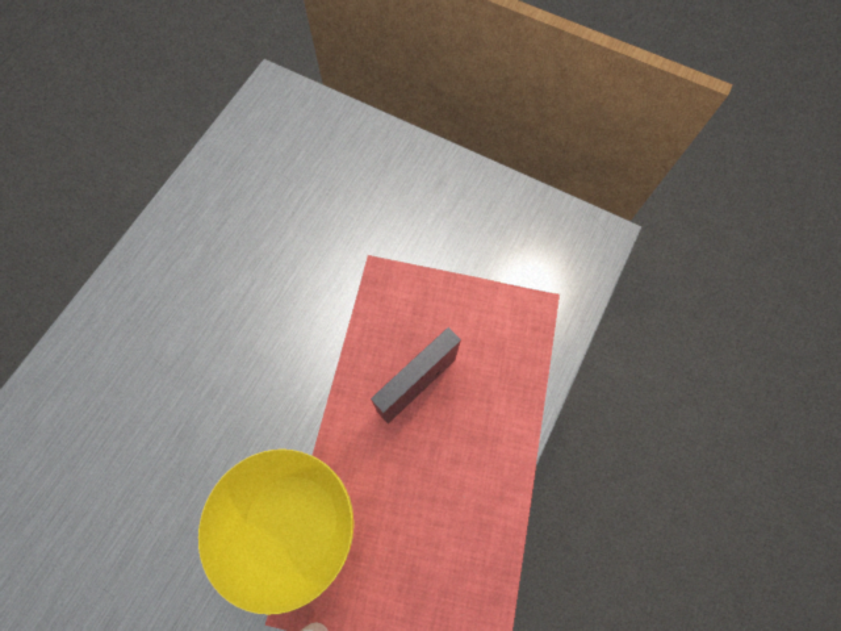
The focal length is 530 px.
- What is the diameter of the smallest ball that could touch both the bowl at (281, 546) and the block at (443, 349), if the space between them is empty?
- Roughly 84 mm
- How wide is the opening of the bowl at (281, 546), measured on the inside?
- Roughly 163 mm
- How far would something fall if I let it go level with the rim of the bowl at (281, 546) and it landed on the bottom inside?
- Roughly 75 mm
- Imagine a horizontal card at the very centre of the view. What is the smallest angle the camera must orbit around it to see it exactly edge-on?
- Roughly 71°
